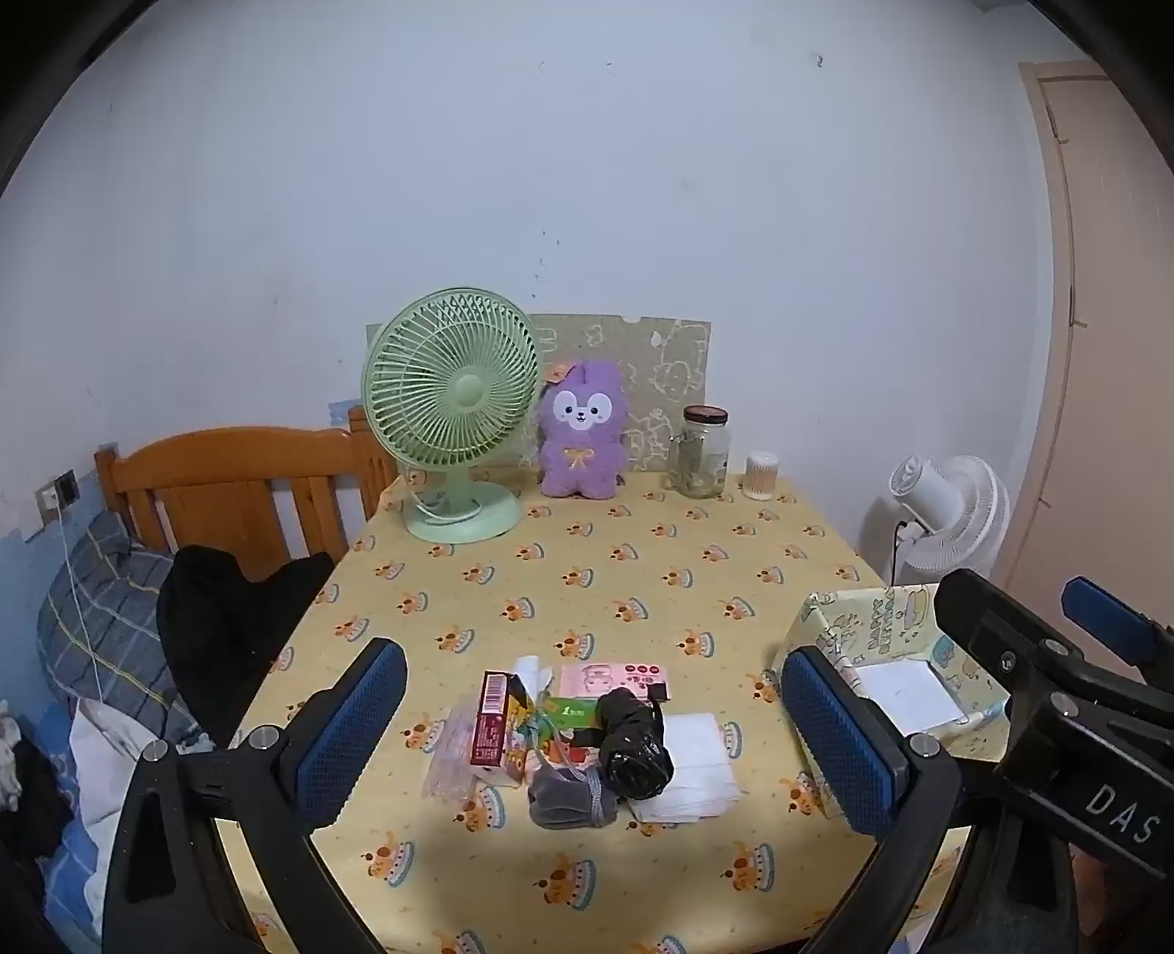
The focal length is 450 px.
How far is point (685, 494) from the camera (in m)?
0.73
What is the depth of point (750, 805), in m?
0.26
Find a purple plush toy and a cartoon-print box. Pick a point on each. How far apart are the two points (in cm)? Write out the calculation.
Purple plush toy: pixel (585, 409), depth: about 67.9 cm
Cartoon-print box: pixel (858, 627), depth: about 33.1 cm
Difference in the image plane: about 35.0 cm
Depth difference = 67.9 - 33.1 = 34.8 cm
Distance = sqrt(difference in the image plane^2 + depth difference^2) = sqrt(35.0^2 + 34.8^2) = 49.4 cm
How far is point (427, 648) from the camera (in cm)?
39.8
